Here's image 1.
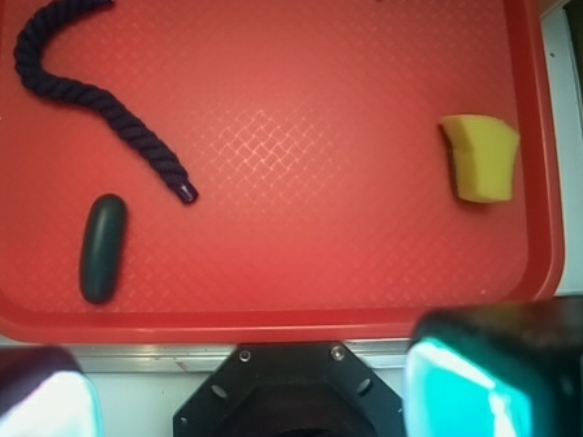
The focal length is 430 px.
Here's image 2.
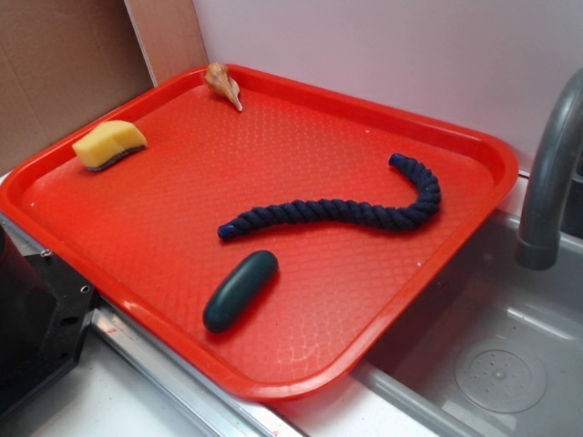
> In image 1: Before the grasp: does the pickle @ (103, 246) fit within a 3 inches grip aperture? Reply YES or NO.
YES
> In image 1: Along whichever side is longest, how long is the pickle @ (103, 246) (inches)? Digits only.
3.0
